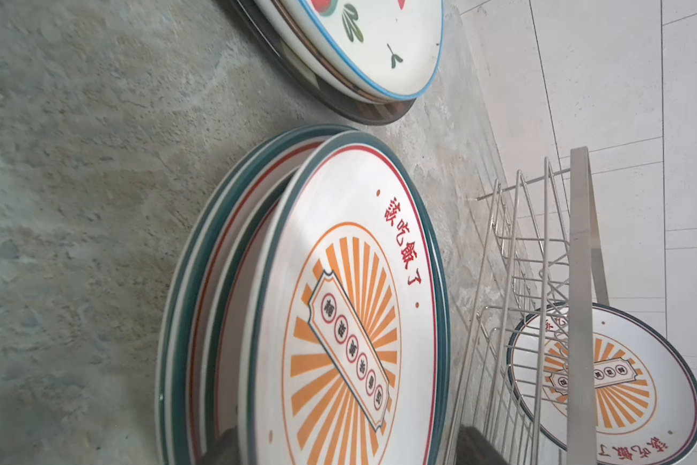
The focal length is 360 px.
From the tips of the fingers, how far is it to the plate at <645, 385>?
roughly 446 mm
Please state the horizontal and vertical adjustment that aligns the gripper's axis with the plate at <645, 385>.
right by 324 mm and down by 217 mm
